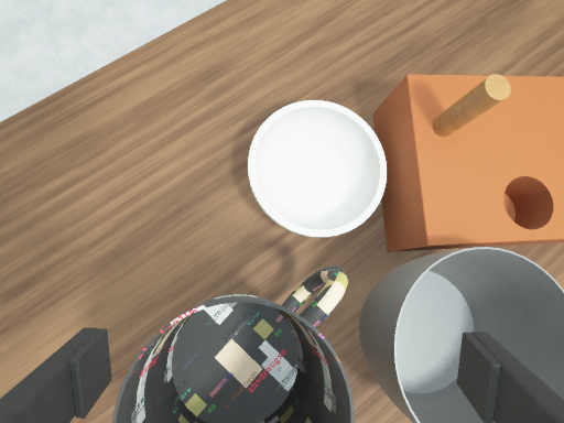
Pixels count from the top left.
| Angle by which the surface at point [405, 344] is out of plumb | 90° |
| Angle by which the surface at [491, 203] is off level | 0° |
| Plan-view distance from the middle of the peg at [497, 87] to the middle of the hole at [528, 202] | 73 millimeters |
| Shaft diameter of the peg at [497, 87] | 14 millimeters |
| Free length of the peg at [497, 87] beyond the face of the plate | 51 millimeters |
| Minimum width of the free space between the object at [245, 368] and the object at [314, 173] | 24 millimeters |
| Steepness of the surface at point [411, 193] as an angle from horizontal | 90° |
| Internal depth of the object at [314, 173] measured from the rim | 29 millimeters |
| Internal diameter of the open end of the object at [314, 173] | 87 millimeters |
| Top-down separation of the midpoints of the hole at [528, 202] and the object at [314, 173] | 132 millimeters |
